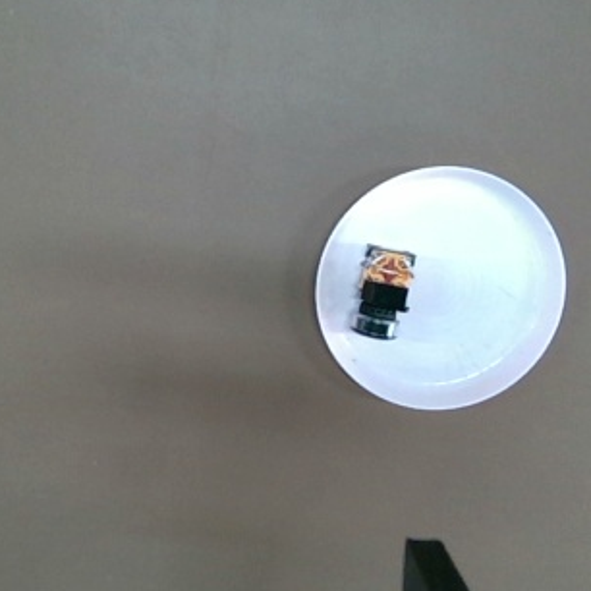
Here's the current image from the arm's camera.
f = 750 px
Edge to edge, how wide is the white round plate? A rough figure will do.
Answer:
185 millimeters
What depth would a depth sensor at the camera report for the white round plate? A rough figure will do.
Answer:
568 millimeters
